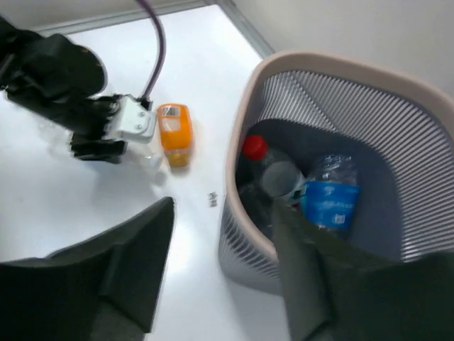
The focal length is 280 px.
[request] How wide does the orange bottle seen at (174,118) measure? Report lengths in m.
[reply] approximately 0.06 meters
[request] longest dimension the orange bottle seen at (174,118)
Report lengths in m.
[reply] approximately 0.12 meters
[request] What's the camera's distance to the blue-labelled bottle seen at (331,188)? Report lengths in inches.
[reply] approximately 16 inches
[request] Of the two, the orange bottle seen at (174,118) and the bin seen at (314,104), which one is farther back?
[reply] the orange bottle
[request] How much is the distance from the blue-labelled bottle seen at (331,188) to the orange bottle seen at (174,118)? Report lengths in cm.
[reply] approximately 31 centimeters
